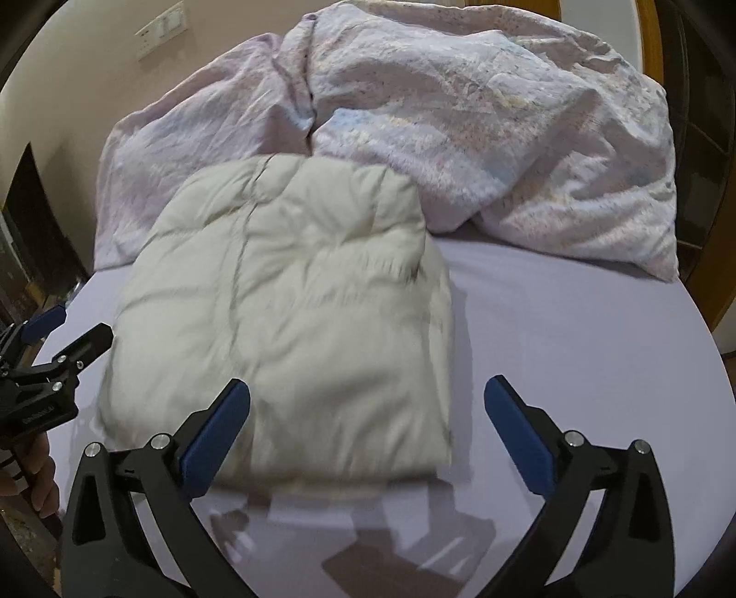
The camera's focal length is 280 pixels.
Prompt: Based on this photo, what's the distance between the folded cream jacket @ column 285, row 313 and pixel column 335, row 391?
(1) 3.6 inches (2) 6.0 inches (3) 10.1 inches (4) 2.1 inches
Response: 4

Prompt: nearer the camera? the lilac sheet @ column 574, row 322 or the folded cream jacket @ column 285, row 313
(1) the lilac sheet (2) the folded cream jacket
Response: 2

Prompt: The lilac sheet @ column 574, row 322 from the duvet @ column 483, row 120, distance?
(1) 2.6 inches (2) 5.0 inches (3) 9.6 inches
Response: 3

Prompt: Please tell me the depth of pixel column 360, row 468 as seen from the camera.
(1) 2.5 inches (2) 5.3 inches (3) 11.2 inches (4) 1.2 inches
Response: 2

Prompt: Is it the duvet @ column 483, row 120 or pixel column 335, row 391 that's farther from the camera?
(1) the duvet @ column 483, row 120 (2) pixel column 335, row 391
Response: 1

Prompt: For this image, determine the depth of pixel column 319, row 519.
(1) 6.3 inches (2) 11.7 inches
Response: 1

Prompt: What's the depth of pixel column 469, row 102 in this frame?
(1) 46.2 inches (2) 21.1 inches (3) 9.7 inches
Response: 3

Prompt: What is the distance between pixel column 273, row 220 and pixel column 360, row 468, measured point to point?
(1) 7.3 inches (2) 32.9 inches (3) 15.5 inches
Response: 1

